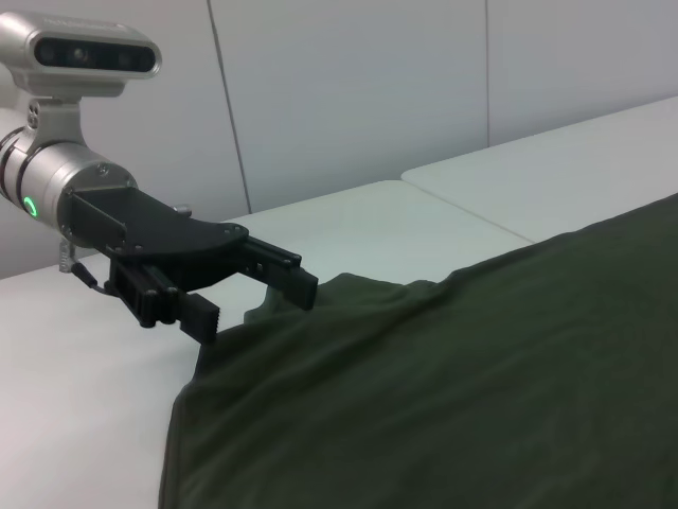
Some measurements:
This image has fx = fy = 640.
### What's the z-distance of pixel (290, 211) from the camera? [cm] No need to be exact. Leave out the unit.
84

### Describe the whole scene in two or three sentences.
A silver and black robot arm with a camera mounted on top reaches in from the left, its two black fingers at the edge of a dark green cloth. The cloth is spread over a white surface and covers much of the lower right of the view. Behind it are plain, pale panels with thin seams between them.

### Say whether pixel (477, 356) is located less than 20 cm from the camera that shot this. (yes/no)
no

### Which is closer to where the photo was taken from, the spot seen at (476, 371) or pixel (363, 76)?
spot seen at (476, 371)

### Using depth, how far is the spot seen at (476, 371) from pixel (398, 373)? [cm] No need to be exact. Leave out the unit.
6

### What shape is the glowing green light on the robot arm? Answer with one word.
Round

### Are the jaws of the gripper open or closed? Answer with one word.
Open

